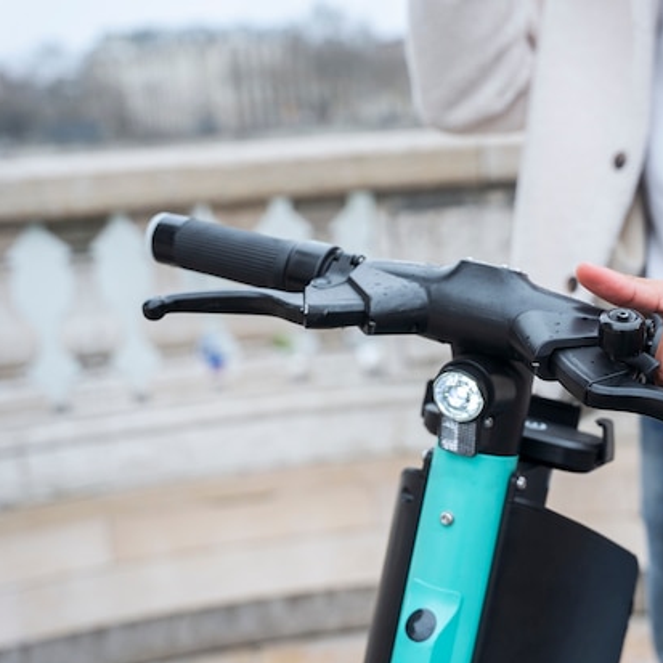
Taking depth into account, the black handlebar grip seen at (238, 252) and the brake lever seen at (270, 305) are 104 millimeters apart.
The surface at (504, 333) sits 1020 millimeters from the camera.
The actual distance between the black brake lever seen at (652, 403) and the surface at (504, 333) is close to 148 millimeters.
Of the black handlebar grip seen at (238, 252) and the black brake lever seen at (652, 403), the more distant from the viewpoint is the black handlebar grip.
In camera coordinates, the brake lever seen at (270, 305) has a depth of 1024 millimeters.
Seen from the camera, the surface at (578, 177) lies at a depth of 1445 millimeters.
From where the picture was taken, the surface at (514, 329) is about 1006 millimeters away.
